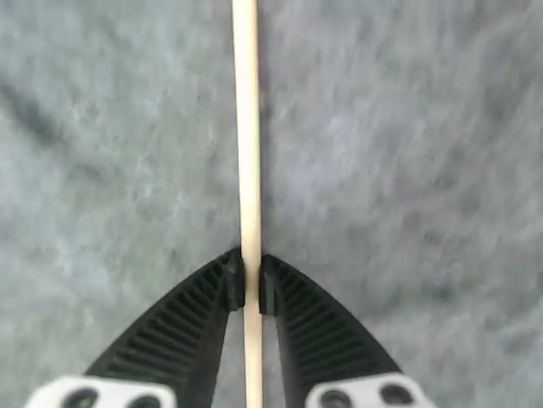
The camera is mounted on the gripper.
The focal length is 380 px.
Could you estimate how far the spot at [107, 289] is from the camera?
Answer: 14.2 centimetres
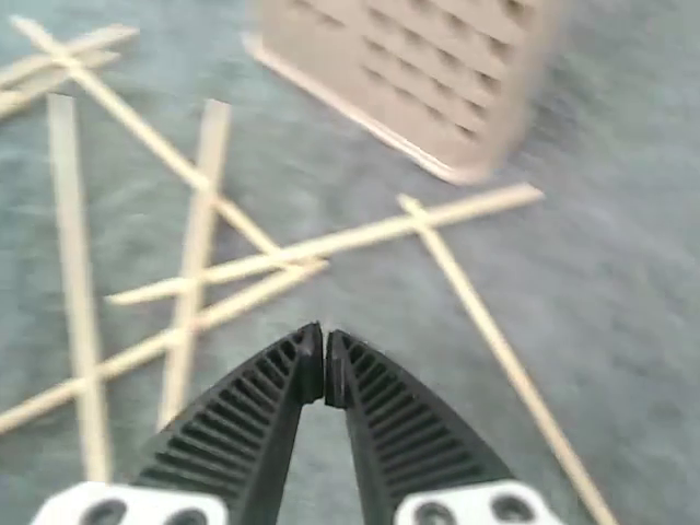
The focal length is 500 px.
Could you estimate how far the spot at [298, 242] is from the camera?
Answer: 22.0 centimetres
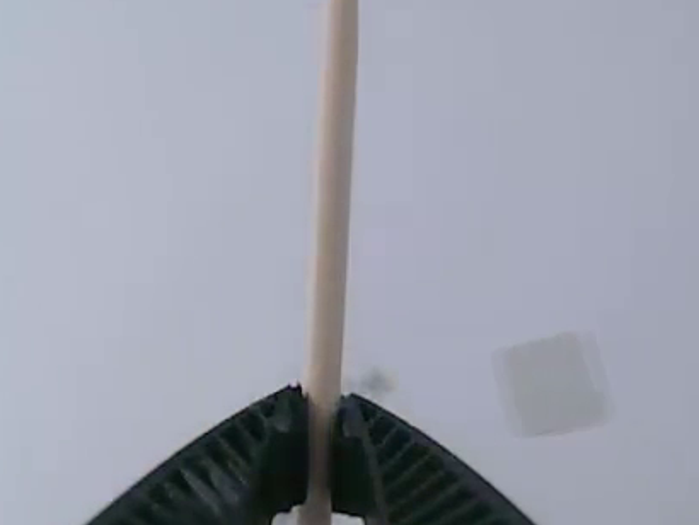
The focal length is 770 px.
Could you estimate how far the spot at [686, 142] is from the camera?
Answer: 45.3 centimetres
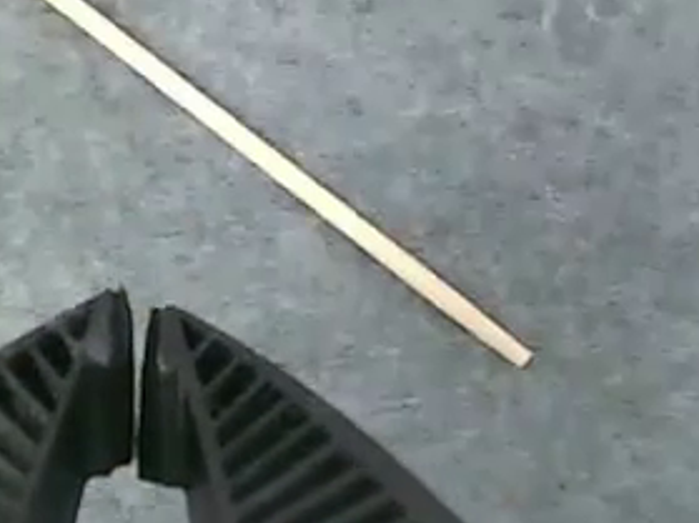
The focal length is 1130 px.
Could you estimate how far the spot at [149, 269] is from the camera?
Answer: 26.2 centimetres
